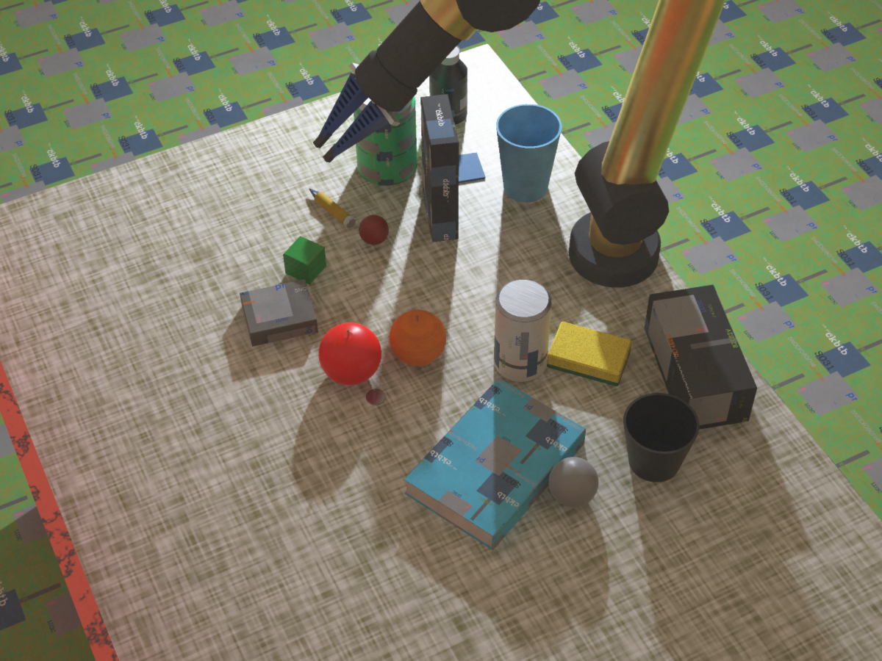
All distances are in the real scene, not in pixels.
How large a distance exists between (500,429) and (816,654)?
0.429 meters

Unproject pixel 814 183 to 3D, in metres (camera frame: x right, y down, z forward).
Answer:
(0.768, -0.303, 2.989)

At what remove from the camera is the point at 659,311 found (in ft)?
5.795

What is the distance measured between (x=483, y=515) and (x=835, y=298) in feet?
4.552

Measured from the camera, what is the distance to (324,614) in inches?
62.13

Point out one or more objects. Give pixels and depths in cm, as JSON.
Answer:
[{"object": "cup", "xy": [527, 161], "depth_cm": 191.2}]

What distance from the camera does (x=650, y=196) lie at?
1774mm

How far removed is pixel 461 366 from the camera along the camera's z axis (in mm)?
1799

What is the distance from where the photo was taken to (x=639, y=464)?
1663 mm

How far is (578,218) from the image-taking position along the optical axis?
1.962 meters

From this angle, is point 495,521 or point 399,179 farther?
point 399,179

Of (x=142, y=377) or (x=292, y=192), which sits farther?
(x=292, y=192)

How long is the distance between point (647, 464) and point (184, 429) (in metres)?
0.550

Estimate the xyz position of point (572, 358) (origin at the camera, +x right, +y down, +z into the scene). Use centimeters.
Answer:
(16.0, 3.4, 177.4)

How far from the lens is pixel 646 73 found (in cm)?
166.8

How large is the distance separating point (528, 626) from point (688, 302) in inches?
18.14

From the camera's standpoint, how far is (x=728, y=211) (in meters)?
2.939

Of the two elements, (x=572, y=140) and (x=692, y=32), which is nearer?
(x=692, y=32)
